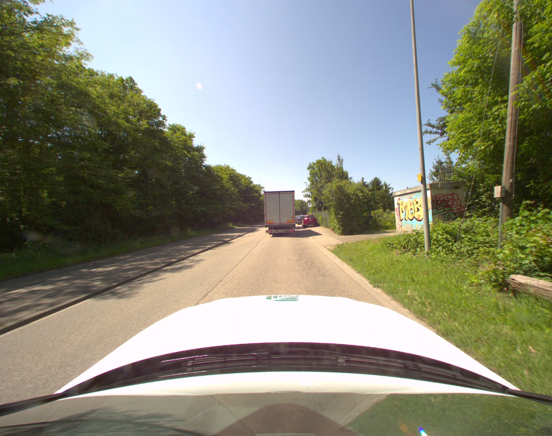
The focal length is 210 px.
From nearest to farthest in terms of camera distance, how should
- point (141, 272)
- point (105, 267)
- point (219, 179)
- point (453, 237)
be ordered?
point (453, 237) → point (141, 272) → point (105, 267) → point (219, 179)

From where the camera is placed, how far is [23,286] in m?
5.84

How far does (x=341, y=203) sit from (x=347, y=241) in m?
4.95

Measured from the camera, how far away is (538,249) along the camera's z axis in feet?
10.5

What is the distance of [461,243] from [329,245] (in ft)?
19.9

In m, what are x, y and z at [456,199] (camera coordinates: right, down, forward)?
(9.14, -0.86, 10.67)

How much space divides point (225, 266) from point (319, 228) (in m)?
17.7

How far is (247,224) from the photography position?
52376mm

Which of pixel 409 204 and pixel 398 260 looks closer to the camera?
pixel 398 260

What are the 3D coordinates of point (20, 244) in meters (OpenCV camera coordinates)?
(-13.19, 1.37, 10.50)

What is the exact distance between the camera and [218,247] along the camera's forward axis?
13.6 metres

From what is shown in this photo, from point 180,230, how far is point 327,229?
1656 cm

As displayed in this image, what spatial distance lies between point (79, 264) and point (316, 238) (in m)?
12.6

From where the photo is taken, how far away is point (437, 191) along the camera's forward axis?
1074 cm

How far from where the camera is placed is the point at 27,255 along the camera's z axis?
26.8ft

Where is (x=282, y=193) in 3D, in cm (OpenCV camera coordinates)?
(24, -188, 1674)

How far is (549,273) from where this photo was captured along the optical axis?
3.27 metres

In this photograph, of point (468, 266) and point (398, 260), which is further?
point (398, 260)

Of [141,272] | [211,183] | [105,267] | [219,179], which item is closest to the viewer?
[141,272]

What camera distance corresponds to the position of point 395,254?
6320 mm

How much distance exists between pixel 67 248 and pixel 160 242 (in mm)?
5854

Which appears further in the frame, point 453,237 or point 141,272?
point 141,272

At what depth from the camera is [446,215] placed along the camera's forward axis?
35.1 feet
